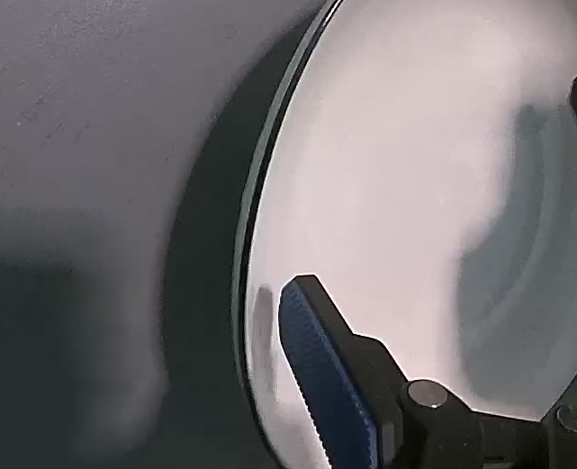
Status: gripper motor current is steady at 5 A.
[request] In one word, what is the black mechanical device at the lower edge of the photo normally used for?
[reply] Gripping
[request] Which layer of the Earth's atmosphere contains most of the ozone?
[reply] The stratosphere
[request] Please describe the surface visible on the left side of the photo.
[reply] It is a plain, dark grey surface with shadows across it.
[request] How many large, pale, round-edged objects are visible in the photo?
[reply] One
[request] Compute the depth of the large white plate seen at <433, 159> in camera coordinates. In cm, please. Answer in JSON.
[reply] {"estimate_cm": 15.6}
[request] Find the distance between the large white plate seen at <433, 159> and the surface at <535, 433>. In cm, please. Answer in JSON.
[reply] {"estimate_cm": 8.9}
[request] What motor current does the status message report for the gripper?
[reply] The status message reports a gripper motor current of 5 A.
